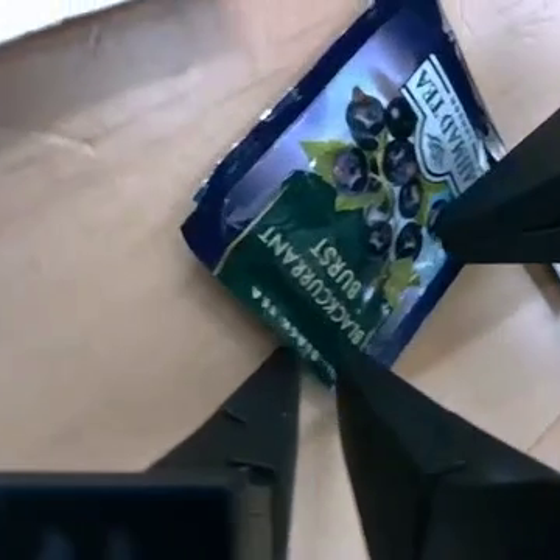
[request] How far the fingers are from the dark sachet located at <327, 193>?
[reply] About 0.038 metres.
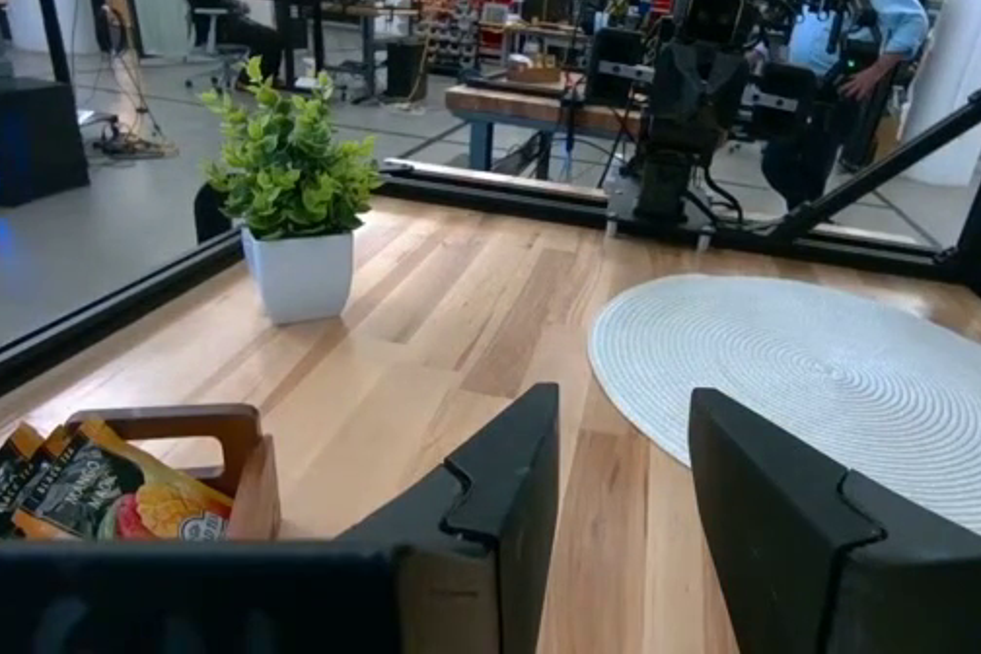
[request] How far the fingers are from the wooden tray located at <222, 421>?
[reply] About 0.226 metres.
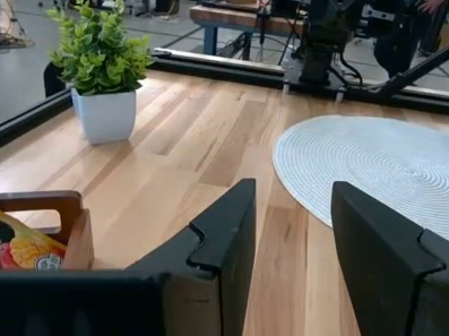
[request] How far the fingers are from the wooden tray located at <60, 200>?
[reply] About 0.225 metres.
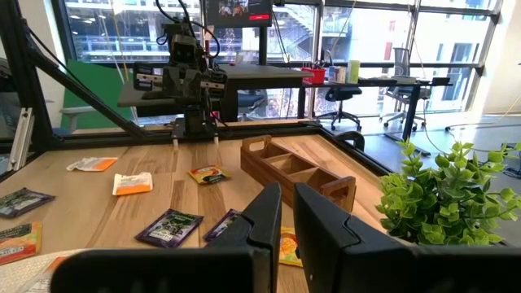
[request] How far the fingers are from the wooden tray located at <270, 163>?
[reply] About 0.397 metres.
